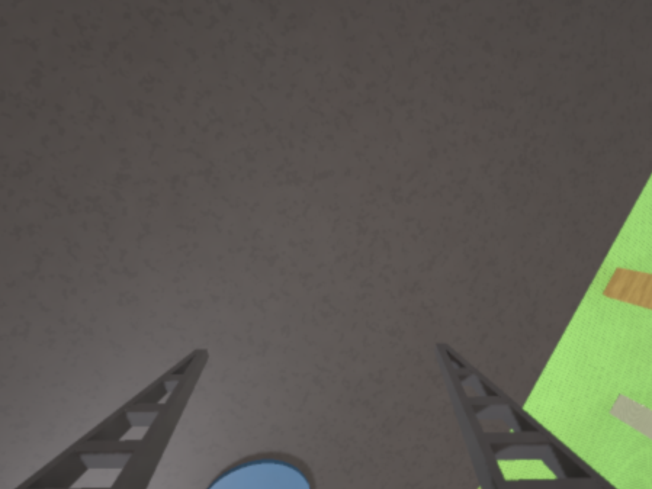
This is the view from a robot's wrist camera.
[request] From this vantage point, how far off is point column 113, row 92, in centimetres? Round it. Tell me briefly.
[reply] From where the picture was taken, point column 113, row 92 is about 17 centimetres away.
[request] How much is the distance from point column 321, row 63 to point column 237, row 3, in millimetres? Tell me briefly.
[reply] The straight-line distance between point column 321, row 63 and point column 237, row 3 is 57 millimetres.
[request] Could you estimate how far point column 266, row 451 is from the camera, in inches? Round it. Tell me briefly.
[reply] The depth of point column 266, row 451 is 9 inches.
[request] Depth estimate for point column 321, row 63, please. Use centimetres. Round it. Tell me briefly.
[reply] The z-distance from the camera to point column 321, row 63 is 19 centimetres.
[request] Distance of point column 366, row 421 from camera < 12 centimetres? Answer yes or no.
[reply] No.
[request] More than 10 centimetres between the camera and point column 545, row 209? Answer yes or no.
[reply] Yes.
